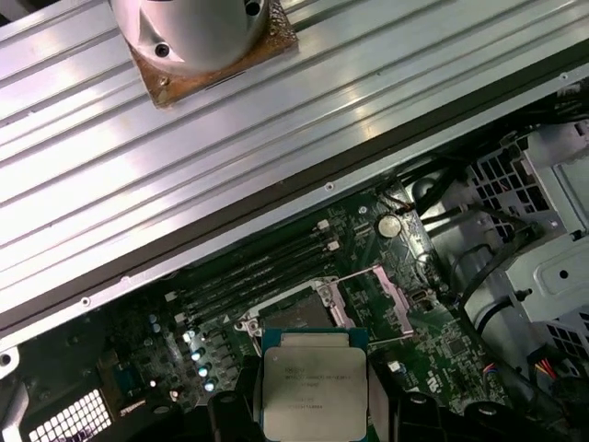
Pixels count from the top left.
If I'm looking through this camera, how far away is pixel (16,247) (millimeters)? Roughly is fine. about 361 mm
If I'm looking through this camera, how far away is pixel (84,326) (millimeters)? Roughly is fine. about 262 mm
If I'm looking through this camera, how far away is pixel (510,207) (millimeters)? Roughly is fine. about 306 mm
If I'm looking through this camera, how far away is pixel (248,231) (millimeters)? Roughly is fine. about 186 mm
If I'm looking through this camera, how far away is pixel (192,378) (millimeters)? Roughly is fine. about 324 mm
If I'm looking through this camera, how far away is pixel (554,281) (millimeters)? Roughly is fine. about 247 mm
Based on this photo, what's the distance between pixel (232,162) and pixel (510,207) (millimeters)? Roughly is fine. about 257 mm
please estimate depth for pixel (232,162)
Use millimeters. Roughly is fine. about 365 mm
